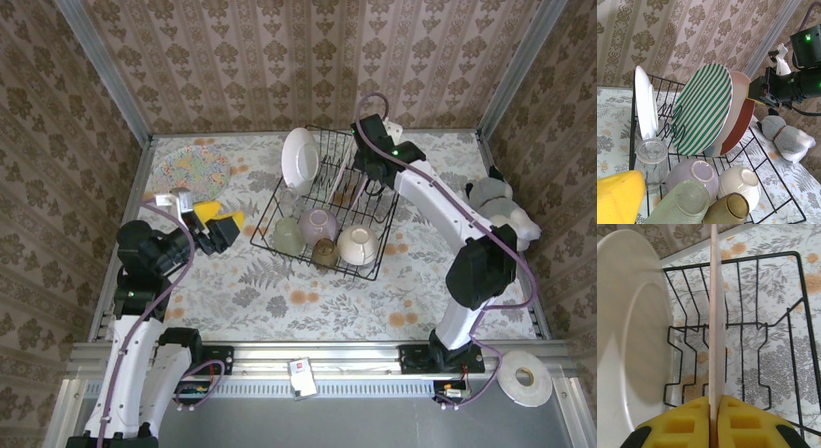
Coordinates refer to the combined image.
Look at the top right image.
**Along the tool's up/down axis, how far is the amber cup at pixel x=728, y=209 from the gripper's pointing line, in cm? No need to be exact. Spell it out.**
Down by twenty-three centimetres.

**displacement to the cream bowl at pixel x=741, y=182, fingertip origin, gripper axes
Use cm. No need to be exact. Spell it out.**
Right by two centimetres; down by twenty-six centimetres; forward by twenty-four centimetres.

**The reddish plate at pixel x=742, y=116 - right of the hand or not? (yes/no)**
Yes.

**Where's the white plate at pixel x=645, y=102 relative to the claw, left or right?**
Left.

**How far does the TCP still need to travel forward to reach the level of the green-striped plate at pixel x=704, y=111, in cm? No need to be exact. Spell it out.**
Thirty-four centimetres.

